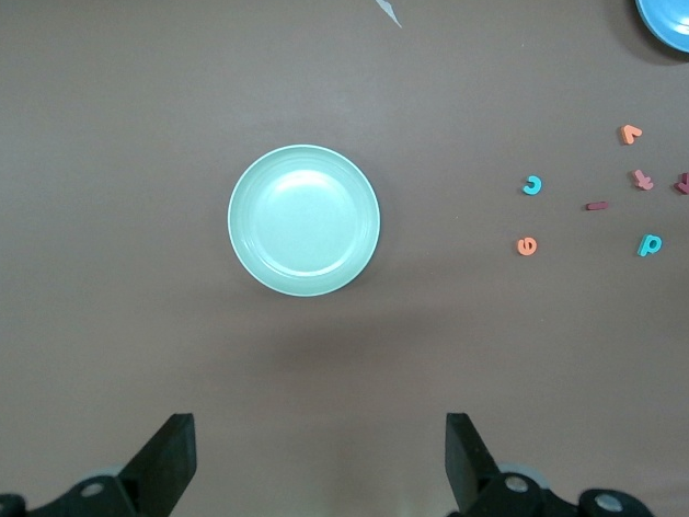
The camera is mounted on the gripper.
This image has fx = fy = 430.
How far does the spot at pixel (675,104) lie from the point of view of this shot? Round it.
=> Around 22 inches.
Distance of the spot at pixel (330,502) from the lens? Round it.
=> Around 26 inches.
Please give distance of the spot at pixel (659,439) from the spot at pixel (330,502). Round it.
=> Around 20 inches.
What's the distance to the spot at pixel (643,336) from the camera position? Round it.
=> Around 24 inches.
